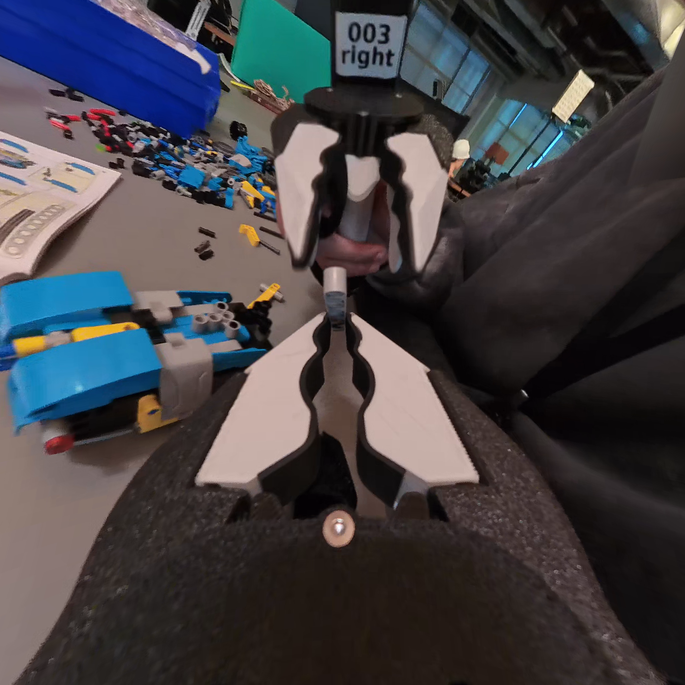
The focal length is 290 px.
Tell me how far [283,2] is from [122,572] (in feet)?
23.404

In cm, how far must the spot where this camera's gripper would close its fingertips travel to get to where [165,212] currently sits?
26.3

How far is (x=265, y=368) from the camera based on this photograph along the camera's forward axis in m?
0.096

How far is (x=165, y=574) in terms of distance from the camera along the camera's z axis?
0.150 feet

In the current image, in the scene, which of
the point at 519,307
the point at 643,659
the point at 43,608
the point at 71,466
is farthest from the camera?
the point at 519,307

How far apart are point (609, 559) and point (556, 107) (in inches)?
157.56

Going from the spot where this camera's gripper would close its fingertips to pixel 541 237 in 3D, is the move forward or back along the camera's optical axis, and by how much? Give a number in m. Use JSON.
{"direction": "forward", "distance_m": 0.131}

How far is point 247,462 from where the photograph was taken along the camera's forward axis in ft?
0.219

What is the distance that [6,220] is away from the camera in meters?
0.187

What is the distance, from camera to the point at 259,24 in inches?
41.16

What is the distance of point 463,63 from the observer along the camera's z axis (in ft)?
16.396

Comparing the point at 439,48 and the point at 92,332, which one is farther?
the point at 439,48

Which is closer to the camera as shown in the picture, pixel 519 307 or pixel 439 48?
pixel 519 307

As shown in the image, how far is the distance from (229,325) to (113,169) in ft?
0.944

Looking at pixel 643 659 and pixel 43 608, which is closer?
pixel 643 659

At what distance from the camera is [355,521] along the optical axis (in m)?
0.053

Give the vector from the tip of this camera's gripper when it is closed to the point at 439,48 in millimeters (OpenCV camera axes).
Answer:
(1644, -4996, 4743)

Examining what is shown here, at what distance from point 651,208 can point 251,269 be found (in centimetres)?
32.1

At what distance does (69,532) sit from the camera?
0.383ft

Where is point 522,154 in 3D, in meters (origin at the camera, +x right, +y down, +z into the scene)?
(3.029, -3.161, 4.837)

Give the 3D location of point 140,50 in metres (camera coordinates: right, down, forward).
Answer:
(-0.262, -0.377, 0.371)

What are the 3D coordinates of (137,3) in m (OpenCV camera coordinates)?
(-0.294, -0.487, 0.413)

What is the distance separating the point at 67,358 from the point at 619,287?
0.323 metres

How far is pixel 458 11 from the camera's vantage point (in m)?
4.523

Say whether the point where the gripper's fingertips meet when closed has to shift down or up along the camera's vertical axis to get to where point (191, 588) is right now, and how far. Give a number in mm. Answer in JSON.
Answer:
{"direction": "down", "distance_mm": 52}

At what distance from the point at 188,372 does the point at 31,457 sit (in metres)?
0.073

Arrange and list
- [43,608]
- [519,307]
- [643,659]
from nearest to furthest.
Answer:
[643,659] < [43,608] < [519,307]
